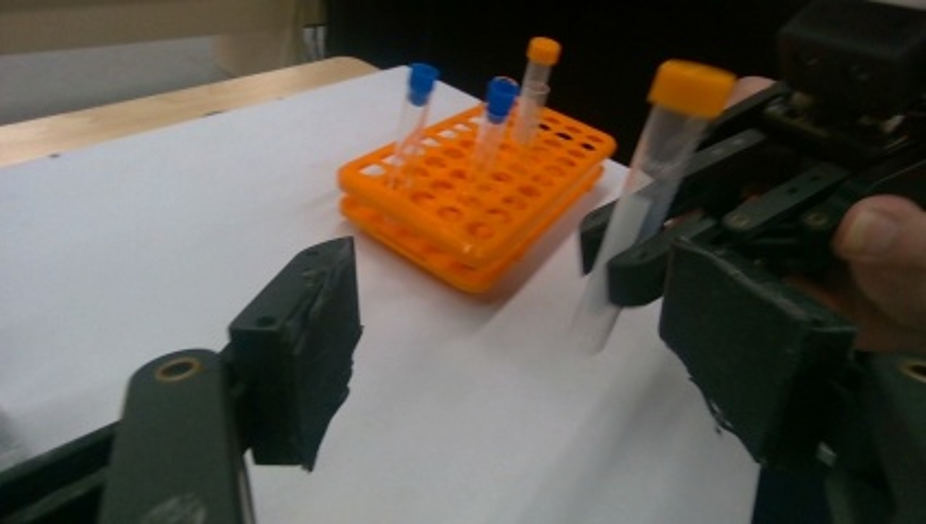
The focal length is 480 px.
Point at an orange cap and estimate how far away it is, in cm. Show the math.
Pixel: (693, 86)
Endpoints: (656, 77), (725, 98)
Size in the image = sqrt((725 - 656)^2 + (98 - 77)^2) = 72 px
Real size: about 2.0 cm
Depth = focal length * real size / size in the image = 480 * 2.0 / 72 = 13.3 cm
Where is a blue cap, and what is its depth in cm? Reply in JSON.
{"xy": [426, 73], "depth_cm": 26.9}
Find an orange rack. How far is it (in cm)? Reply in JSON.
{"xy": [461, 219], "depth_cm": 29.9}
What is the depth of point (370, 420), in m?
0.237
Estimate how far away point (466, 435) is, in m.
0.240
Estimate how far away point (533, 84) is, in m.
0.351
